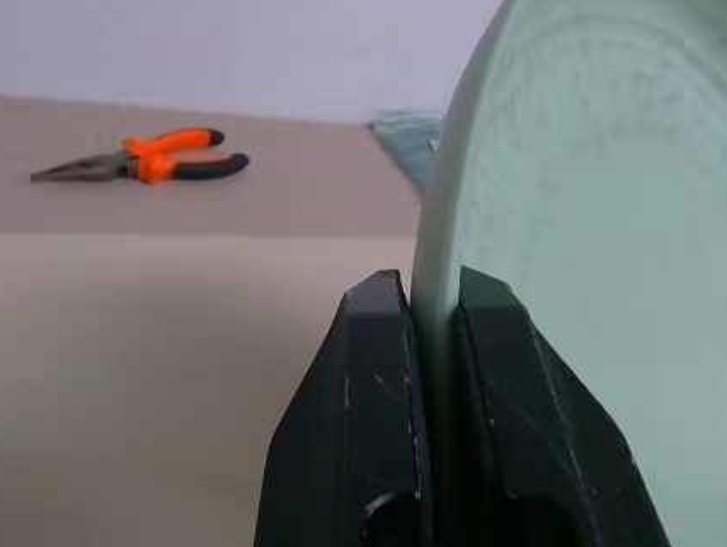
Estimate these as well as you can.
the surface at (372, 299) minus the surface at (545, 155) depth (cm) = -5.2
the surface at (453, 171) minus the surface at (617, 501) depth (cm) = 2.4
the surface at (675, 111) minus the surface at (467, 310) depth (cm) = 8.9
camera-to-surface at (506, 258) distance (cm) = 12.3
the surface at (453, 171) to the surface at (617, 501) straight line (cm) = 4.3
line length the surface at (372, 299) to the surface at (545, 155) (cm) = 6.9
